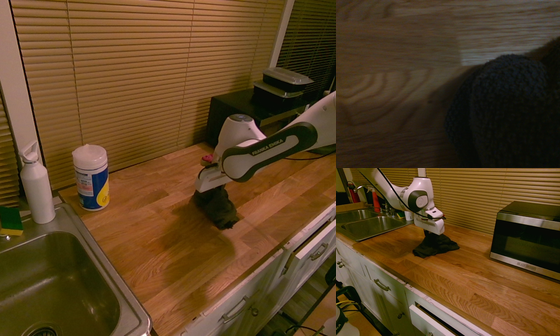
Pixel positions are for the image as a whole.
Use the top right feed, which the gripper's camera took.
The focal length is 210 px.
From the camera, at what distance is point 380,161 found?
165 millimetres

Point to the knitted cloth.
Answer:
(504, 112)

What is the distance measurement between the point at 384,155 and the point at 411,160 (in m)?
0.022

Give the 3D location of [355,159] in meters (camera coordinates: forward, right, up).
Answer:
(0.166, -0.072, -0.060)

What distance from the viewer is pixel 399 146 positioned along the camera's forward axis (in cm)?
16.6

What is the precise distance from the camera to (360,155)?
16.6cm

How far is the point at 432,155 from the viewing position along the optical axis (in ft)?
0.540

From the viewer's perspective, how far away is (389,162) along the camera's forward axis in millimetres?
165

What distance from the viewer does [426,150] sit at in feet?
0.542

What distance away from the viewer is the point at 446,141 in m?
0.165

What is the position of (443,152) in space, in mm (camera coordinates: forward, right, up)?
(164, -3, -55)

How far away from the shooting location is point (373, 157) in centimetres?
16.6
